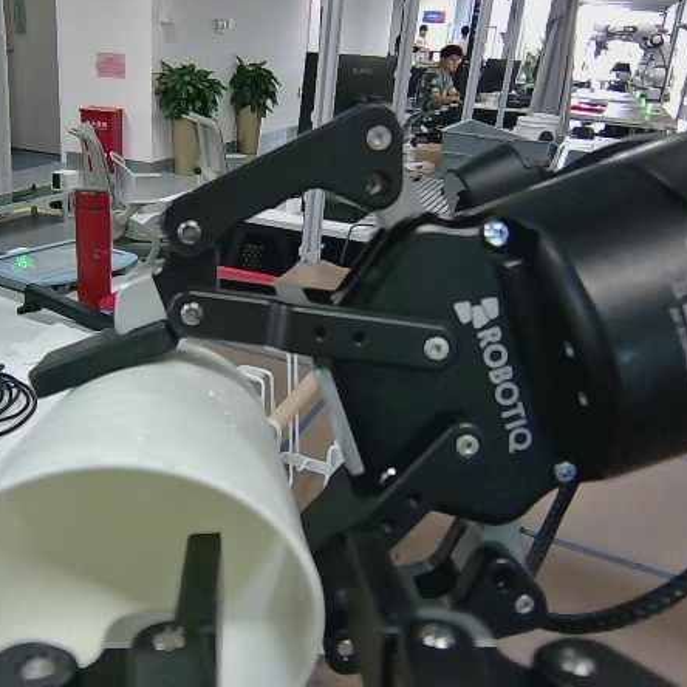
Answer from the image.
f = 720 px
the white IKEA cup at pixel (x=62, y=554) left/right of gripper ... Left
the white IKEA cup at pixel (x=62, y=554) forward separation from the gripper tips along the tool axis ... 3.6 cm
